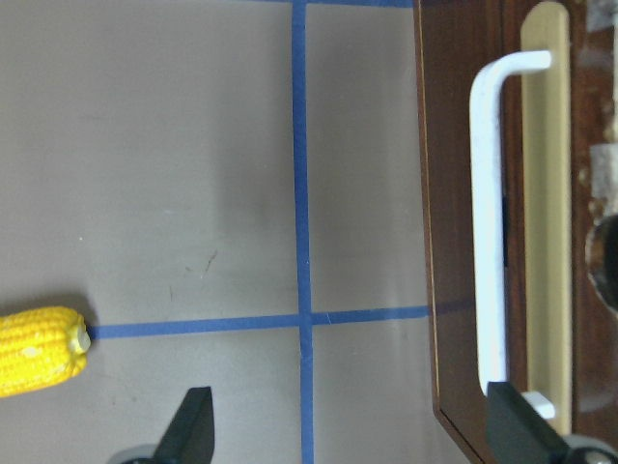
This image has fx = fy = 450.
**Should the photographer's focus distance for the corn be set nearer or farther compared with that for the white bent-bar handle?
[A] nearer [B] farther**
B

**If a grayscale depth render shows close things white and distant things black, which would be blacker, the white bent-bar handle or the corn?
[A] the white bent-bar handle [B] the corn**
B

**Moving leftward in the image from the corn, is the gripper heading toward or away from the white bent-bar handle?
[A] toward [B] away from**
B

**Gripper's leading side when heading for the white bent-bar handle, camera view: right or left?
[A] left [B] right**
B

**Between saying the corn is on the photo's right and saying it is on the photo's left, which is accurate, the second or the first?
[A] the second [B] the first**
A

